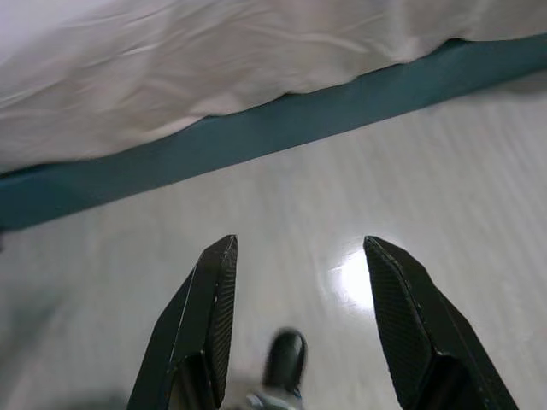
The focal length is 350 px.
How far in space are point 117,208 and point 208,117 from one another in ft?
1.171

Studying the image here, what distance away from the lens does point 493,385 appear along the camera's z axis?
0.198 feet

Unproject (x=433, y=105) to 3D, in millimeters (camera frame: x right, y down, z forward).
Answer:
(363, -210, 784)

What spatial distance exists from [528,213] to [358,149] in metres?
0.360

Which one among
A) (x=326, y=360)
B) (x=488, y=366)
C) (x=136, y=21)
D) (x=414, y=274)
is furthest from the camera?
(x=326, y=360)

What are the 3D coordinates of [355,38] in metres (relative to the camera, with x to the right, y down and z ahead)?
(0.126, -0.245, 0.532)

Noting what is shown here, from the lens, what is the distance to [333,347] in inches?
25.15

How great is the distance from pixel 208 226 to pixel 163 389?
0.694 meters

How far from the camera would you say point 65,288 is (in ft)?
2.672

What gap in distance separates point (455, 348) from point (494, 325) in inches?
27.44

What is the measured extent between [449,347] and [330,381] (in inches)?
24.91

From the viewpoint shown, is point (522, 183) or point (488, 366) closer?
point (488, 366)

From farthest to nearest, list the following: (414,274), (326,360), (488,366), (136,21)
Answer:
(326,360) → (136,21) → (414,274) → (488,366)

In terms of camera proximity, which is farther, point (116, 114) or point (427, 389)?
point (116, 114)

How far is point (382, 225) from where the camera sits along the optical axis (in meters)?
0.701

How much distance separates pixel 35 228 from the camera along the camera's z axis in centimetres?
84.1

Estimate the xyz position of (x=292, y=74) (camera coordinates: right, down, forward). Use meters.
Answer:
(0.031, -0.199, 0.560)

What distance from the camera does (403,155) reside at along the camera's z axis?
74.7cm

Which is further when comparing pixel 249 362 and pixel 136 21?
pixel 249 362

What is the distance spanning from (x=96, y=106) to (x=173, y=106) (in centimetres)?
11.0

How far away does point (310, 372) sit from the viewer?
628 millimetres

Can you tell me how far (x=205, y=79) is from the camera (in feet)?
1.703

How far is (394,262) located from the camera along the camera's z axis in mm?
85
